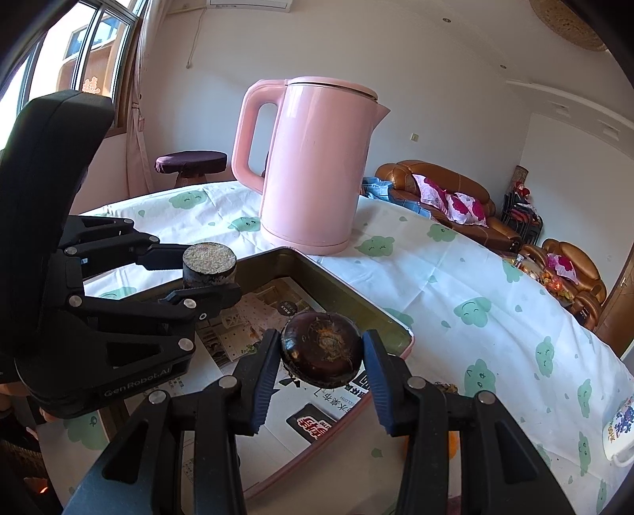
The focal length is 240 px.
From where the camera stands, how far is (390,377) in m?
0.080

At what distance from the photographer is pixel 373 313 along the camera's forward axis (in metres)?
0.187

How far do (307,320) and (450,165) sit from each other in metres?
3.413

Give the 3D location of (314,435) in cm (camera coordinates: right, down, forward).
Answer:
(-0.4, 10.3, 12.9)

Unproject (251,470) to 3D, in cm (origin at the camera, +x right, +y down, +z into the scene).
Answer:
(-4.0, 11.5, 10.3)

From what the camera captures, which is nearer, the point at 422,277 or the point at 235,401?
the point at 235,401

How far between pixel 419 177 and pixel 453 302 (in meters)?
2.363

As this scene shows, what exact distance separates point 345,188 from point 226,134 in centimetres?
217.8

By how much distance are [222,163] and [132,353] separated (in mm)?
1916

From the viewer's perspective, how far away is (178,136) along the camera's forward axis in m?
1.732

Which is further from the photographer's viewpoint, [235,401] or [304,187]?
[304,187]

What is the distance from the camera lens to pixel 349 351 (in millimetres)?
108

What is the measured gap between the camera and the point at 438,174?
244.4 cm

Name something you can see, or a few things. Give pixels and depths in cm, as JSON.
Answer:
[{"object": "dark brown round fruit", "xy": [322, 349], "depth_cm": 10.6}]

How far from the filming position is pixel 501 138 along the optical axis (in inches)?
100.91

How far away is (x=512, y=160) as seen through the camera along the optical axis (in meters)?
2.830

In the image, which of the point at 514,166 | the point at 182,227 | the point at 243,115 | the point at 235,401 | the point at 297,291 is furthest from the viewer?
the point at 514,166

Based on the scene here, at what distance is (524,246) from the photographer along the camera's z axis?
236.6cm
